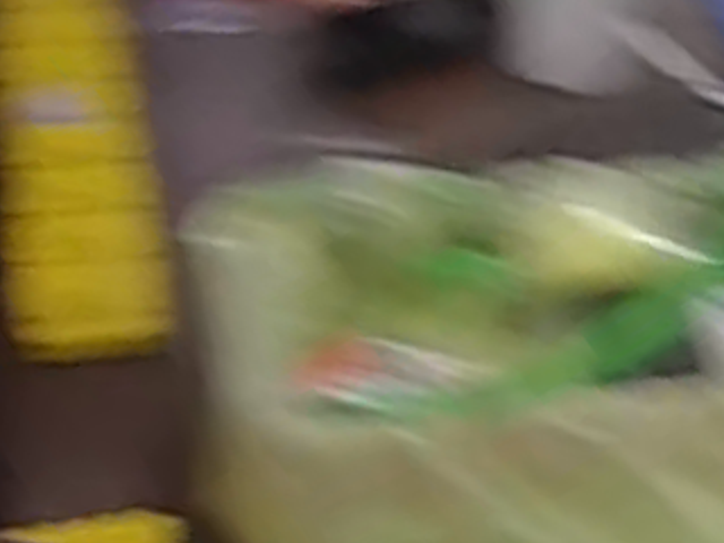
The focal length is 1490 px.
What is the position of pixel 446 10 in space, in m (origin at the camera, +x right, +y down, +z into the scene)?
(0.051, -0.156, 0.905)

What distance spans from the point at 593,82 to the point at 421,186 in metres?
0.305

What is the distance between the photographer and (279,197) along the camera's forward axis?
61.7cm

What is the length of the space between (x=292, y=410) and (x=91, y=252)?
24.3 cm

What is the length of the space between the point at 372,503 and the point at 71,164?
32.3 cm

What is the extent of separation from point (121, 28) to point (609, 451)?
1.627 feet

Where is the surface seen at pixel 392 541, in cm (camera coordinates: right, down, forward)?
(1.1, 9.9, 54.3)

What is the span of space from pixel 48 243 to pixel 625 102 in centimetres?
34.6

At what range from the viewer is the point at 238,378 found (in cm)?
54.9

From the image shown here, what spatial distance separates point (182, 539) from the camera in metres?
0.571

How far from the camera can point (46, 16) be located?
2.930ft

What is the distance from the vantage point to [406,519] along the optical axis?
0.539 metres

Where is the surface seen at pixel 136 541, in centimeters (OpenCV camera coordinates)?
(-8.6, 10.4, 57.0)

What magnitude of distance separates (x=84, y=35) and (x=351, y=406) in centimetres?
42.4

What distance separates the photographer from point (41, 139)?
2.633 feet

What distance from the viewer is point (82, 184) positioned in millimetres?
780

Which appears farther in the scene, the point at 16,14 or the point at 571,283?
the point at 16,14

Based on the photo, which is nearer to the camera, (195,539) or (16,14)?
(195,539)

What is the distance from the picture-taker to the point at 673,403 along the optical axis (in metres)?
0.531

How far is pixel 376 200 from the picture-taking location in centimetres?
61.0
